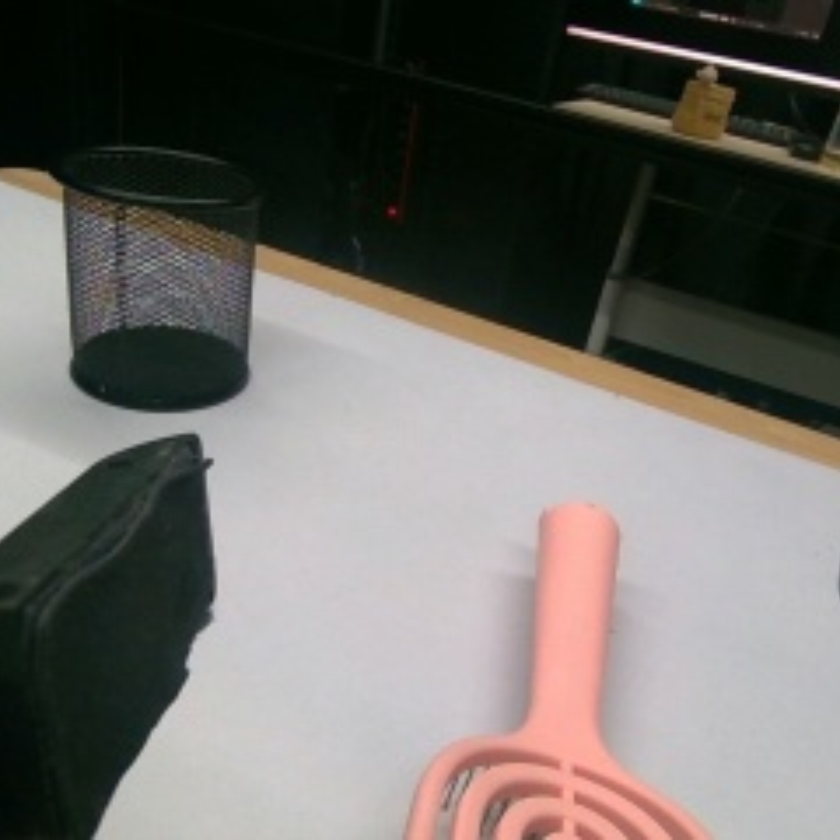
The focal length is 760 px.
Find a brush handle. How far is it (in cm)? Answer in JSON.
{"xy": [575, 526], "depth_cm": 25.3}
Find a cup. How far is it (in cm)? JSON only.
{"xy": [159, 201], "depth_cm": 29.9}
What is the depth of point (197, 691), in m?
0.22
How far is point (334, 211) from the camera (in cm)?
192.4
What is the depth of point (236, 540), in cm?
28.0
